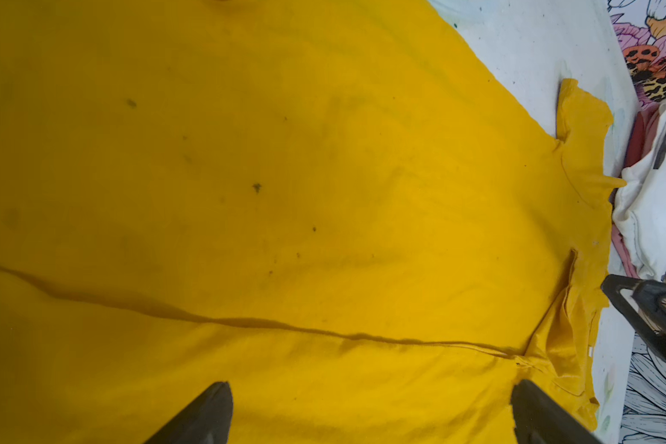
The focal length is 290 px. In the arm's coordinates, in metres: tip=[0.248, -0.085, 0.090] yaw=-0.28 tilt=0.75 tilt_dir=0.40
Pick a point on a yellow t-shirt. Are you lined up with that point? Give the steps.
Yellow t-shirt: at (277, 203)
Going straight down, the gripper lands at: (289, 334)
Error right in the picture ≈ -0.005 m
Error up in the picture ≈ 0.066 m
Picture right, in the arm's axes = (cos(yaw), sin(yaw)) = (cos(-0.28), sin(-0.28)) = (0.961, -0.276)
Picture up, in the arm's axes = (-sin(yaw), cos(yaw)) = (0.276, 0.961)
Move = error right × picture right + error up × picture up = -0.005 × (0.961, -0.276) + 0.066 × (0.276, 0.961) = (0.013, 0.065) m
New position = tip + move = (0.248, -0.085) + (0.013, 0.065) = (0.261, -0.020) m
Distance to move = √(0.013² + 0.065²) = 0.066 m
Lined up (within 0.02 m)? 0.066 ≥ 0.02, so no
